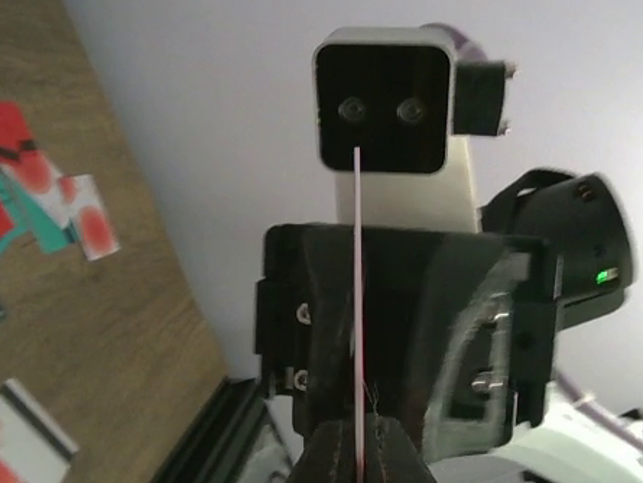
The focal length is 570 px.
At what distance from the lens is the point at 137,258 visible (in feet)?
2.147

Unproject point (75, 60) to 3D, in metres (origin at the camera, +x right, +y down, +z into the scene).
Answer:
(-0.283, -0.209, 0.668)

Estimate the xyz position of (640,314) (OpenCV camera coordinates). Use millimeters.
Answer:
(408, 93, 696)

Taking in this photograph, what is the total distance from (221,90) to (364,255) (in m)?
0.597

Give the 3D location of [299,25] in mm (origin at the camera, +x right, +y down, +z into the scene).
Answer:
(-26, -262, 690)

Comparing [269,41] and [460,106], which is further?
[269,41]

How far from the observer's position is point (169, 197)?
77.3 centimetres

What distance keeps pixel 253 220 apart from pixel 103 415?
0.322m

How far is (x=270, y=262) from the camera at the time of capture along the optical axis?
20.4 cm

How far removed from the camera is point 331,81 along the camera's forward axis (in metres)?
0.174

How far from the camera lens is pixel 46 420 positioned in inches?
18.14

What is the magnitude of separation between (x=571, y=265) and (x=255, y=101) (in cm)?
54.7

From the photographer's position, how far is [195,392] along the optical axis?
679mm

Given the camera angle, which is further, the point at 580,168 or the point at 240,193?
the point at 240,193

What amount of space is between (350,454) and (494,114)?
128 mm

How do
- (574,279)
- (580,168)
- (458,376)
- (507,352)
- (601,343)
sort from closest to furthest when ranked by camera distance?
(458,376) → (507,352) → (574,279) → (580,168) → (601,343)

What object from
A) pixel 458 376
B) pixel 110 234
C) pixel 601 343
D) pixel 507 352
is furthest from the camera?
pixel 601 343

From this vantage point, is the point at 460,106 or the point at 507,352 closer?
the point at 460,106

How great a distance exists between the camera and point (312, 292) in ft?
0.484

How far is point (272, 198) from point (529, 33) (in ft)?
1.221

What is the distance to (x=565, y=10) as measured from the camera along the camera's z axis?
24.64 inches

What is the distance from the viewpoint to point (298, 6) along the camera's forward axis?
685 millimetres

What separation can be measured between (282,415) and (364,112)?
2.410 ft
